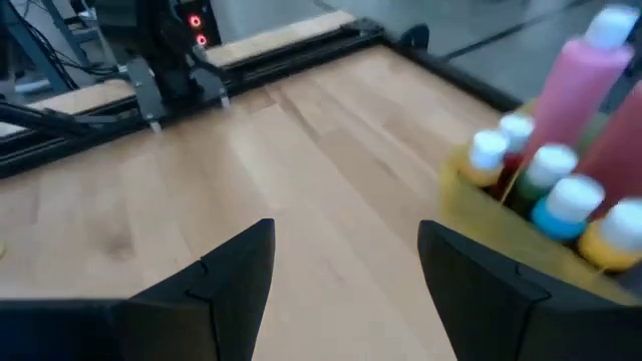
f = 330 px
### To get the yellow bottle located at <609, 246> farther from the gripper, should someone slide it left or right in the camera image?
Right

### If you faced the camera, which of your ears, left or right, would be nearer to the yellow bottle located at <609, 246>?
Left

